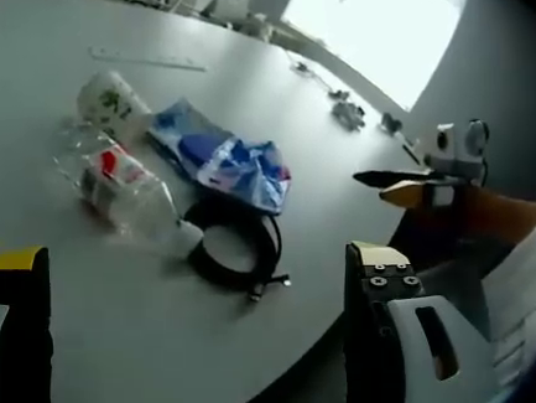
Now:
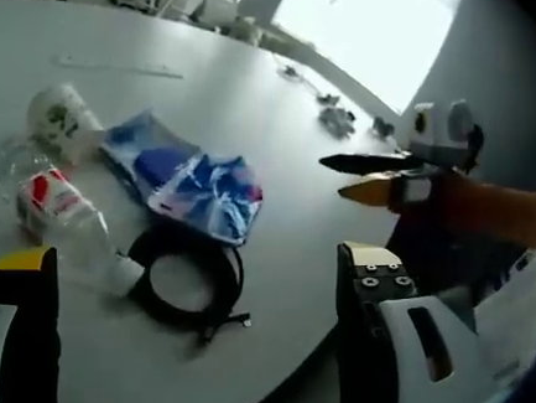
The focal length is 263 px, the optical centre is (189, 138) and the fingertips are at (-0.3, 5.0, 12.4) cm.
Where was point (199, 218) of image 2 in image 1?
[244, 190]
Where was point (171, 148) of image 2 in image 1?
[206, 133]
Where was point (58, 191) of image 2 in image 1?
[124, 165]
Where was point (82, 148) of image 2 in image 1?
[134, 130]
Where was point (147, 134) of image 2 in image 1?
[186, 120]
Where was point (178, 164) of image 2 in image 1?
[217, 146]
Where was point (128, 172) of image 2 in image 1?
[173, 153]
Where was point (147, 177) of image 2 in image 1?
[191, 158]
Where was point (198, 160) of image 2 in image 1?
[233, 143]
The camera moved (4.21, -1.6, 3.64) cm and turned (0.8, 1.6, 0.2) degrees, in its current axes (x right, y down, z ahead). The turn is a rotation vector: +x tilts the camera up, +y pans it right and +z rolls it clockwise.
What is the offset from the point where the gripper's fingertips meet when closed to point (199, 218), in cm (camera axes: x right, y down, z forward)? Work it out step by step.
Same point in image 1: (244, 190)
Lens distortion: small
Without the rotation = (244, 190) rotated by (-0.8, -1.6, -0.2) degrees = (237, 193)
Disparity in x = 237 - 199 = 38 px
Pixels from centre = 237 - 189 = 48 px
Depth = (focal length × move right - pixels from centre × move ahead) / disparity = (263 × 4.21 - 48 × 3.64) / 38 = (1107.23 - 174.72) / 38 = 932.51 / 38 = 24.5 cm
Right of the camera ≈ 1.0 cm
Down from the camera ≈ 7.8 cm
From the fingertips = (right, down, depth) - fingertips = (1.0, 7.8, 24.5) - (-0.3, 5.0, 12.4) = (1.3, 2.8, 12.1) cm
If I closed now, would that point be between the fingertips? no
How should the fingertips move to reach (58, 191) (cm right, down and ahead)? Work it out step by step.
Same point in image 1: (124, 165)
Lens distortion: too large to triangulate
Depth by eye ≈ 18.6 cm
Right of the camera ≈ -10.3 cm
Down from the camera ≈ 4.2 cm
From the fingertips = (right, down, depth) - fingertips = (-10.3, 4.2, 18.6) - (-0.3, 5.0, 12.4) = (-10.0, -0.8, 6.2) cm
If I closed now, would that point be between the fingertips? no
